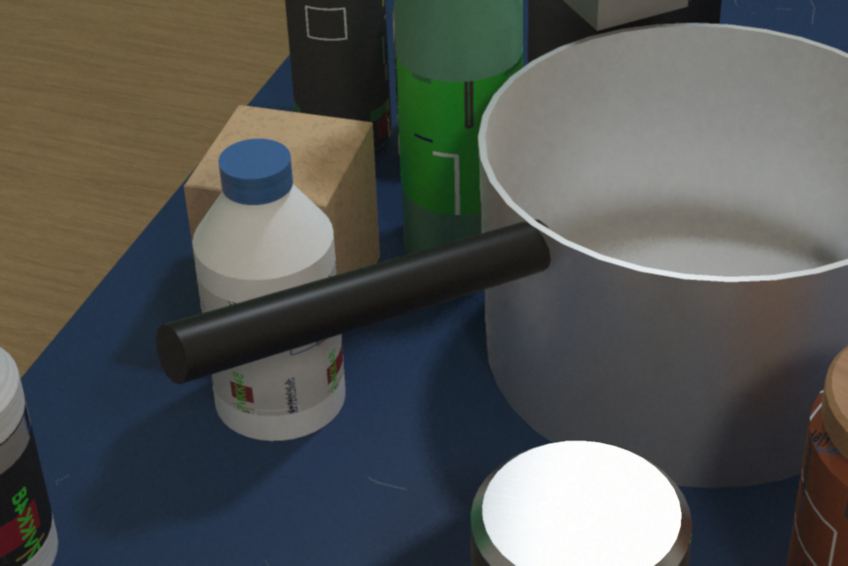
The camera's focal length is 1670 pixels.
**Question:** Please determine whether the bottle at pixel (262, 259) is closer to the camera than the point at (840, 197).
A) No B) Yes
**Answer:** B

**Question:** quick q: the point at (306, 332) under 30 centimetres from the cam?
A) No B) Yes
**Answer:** A

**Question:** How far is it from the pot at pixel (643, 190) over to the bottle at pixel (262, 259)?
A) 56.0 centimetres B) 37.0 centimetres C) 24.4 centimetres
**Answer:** C

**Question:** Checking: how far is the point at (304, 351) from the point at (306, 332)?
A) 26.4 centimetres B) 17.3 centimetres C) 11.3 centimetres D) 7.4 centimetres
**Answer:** C

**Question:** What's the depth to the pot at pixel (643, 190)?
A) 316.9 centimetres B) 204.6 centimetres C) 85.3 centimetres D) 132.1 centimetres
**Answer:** C

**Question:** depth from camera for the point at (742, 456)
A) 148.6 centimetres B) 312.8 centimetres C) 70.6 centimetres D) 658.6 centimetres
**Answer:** C

